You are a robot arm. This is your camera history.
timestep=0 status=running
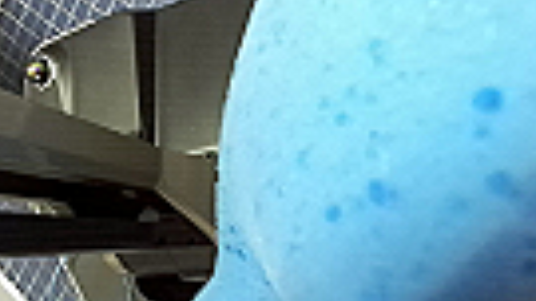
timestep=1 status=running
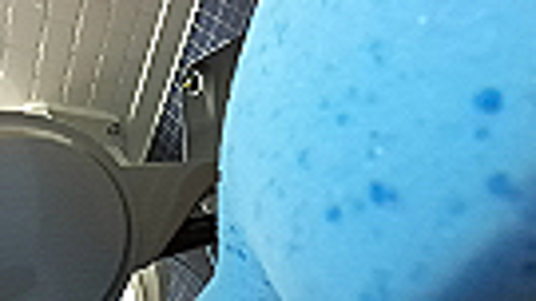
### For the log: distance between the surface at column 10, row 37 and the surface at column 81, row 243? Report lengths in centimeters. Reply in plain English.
Around 88.7 cm.

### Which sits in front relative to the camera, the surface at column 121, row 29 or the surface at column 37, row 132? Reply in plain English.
the surface at column 37, row 132

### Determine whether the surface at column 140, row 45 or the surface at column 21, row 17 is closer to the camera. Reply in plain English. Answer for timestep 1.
The surface at column 21, row 17 is closer.

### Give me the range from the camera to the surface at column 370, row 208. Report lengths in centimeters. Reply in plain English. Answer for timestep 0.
Estimated at 6.2 cm.

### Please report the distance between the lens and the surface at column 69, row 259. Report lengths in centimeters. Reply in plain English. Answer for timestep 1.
That's 18.8 cm.

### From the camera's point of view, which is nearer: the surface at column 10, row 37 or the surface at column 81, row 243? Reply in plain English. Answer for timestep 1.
Looks like the surface at column 81, row 243.

